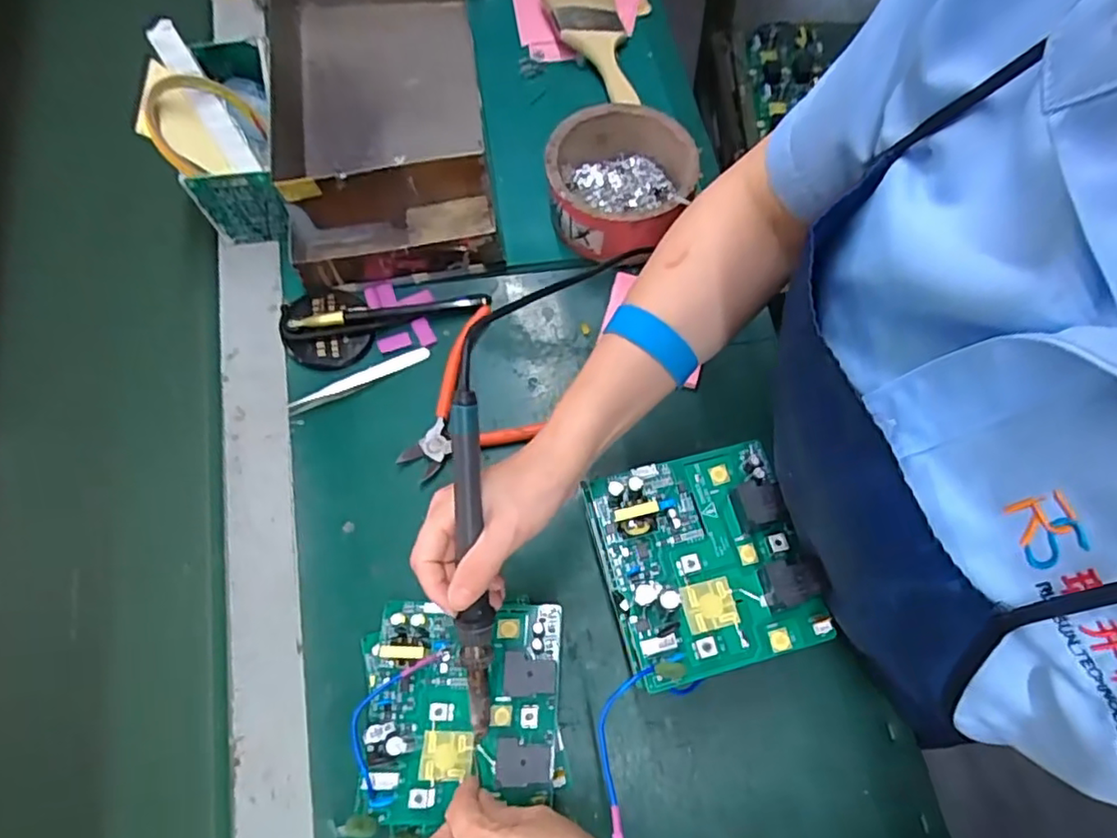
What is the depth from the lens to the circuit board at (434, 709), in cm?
37.4
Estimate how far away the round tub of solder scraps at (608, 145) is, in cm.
52.1
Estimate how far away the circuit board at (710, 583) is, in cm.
36.0
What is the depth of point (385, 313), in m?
0.484
